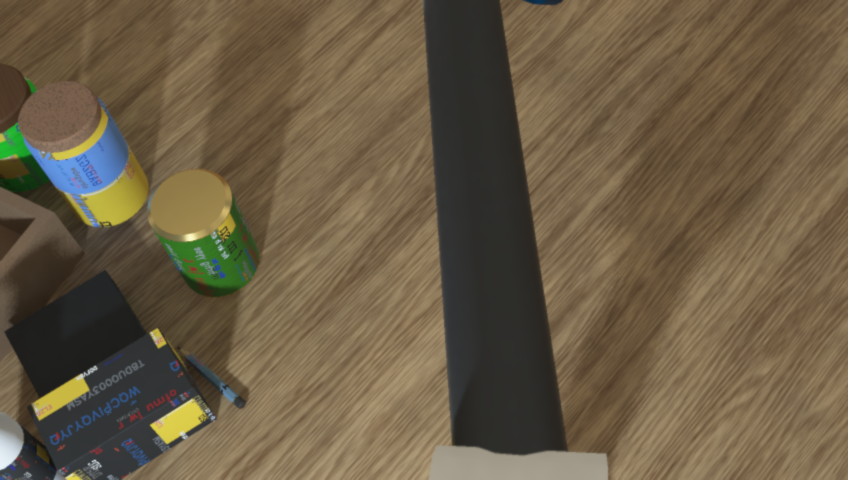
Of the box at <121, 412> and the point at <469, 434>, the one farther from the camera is the box at <121, 412>.
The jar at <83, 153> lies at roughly 931 mm from the camera.
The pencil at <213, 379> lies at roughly 928 mm from the camera.
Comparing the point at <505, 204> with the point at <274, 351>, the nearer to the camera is the point at <505, 204>.
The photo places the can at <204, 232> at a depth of 888 mm.
